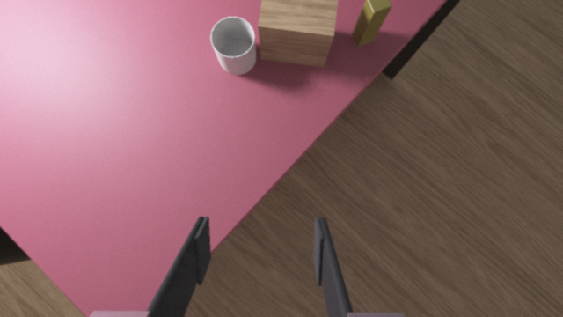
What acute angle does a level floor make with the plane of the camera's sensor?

approx. 9°

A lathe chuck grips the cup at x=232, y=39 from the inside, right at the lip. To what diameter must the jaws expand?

approx. 0.060 m

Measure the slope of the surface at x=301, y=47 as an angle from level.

approx. 90°

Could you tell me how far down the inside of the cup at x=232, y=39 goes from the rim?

approx. 0.059 m

